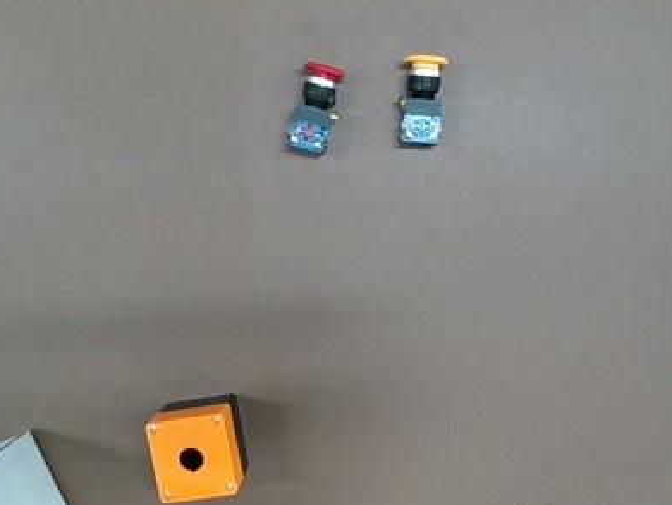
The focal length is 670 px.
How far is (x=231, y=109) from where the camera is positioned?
2.076 ft

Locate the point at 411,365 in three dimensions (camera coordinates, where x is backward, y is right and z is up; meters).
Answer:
(-0.646, 0.075, -0.111)

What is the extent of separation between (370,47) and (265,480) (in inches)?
17.05

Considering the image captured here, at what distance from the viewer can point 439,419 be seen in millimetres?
649

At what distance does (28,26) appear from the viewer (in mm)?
635

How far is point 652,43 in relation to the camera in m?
0.607

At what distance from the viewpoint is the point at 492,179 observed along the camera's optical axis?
2.054 feet

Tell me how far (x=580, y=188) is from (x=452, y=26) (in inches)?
7.53

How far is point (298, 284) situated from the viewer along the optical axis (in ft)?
2.114

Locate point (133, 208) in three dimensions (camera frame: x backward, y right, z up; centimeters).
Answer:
(-64.6, -19.3, 4.1)

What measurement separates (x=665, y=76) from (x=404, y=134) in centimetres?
25.1

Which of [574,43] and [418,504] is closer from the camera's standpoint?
[574,43]

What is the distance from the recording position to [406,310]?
641mm

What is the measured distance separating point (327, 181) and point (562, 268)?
240mm

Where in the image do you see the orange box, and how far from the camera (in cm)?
[195, 454], 61.2 cm

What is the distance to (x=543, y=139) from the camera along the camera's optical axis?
2.035ft
